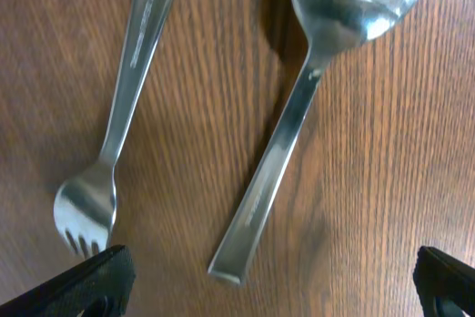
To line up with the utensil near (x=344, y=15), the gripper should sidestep right.
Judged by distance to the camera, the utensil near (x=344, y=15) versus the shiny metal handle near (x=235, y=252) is closer.
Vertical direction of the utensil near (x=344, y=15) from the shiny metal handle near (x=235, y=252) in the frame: up
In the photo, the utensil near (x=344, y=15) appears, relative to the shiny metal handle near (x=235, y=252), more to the right.
